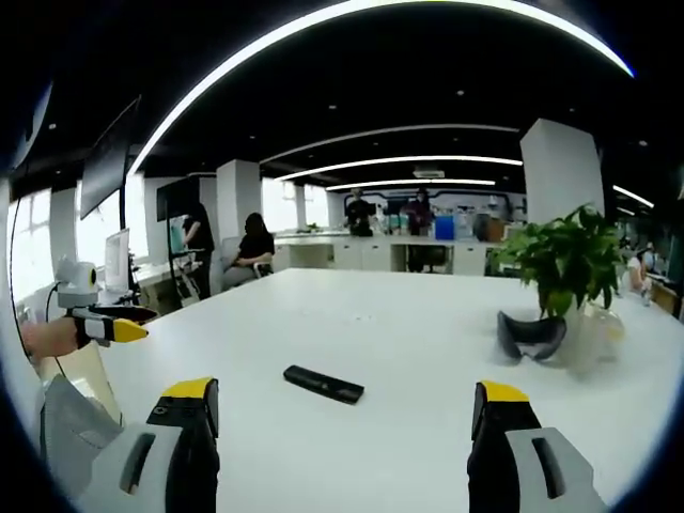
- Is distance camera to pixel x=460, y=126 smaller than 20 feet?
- yes
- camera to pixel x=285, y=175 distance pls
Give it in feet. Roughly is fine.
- Its depth is about 15 feet.
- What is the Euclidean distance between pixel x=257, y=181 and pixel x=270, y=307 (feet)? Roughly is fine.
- Just about 12 feet.
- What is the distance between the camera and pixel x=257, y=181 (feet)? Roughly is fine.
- Roughly 12 feet from the viewpoint.
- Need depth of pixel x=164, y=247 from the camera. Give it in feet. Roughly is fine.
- Approximately 9 feet.
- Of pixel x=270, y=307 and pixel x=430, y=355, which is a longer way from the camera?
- Looks like pixel x=270, y=307.
